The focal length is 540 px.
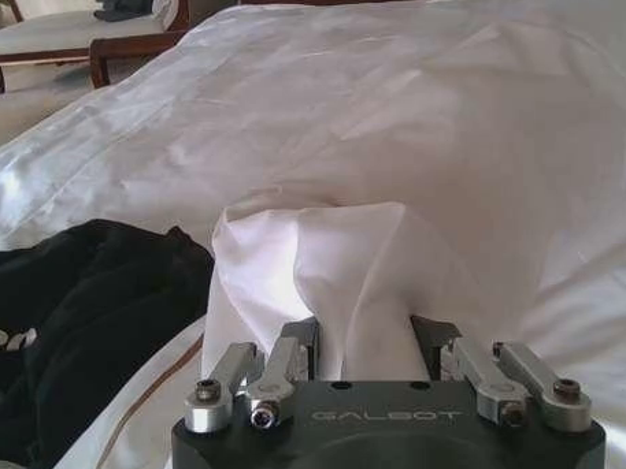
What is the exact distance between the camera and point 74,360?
1.519 feet

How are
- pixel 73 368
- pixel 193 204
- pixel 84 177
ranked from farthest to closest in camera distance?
pixel 84 177, pixel 193 204, pixel 73 368

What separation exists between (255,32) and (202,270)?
3.483ft

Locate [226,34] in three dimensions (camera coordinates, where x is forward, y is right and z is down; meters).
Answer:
(1.511, -0.244, -0.568)

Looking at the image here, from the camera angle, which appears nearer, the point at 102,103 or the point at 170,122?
the point at 170,122

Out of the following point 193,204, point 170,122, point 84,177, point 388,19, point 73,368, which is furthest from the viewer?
point 388,19

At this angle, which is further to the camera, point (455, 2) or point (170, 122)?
point (455, 2)

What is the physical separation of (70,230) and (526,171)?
54.0cm

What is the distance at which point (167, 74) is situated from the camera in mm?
1289

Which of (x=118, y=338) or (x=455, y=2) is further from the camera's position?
(x=455, y=2)

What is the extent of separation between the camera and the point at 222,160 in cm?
83.7

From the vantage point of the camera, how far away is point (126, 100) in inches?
46.61

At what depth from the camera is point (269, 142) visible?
2.823ft

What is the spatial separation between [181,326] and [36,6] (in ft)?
15.08

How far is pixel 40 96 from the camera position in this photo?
3594 millimetres

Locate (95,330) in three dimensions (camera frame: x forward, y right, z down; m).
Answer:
(0.491, -0.194, 0.085)

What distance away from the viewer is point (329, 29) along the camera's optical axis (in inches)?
54.31

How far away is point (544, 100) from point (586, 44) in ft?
0.25

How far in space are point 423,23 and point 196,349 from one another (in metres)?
1.20

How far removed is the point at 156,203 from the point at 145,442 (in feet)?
1.75

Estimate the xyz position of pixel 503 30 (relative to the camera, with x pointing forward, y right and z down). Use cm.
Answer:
(40.8, 15.0, -16.1)

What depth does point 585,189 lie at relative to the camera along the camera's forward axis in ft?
1.28

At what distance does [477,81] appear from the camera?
0.35 meters
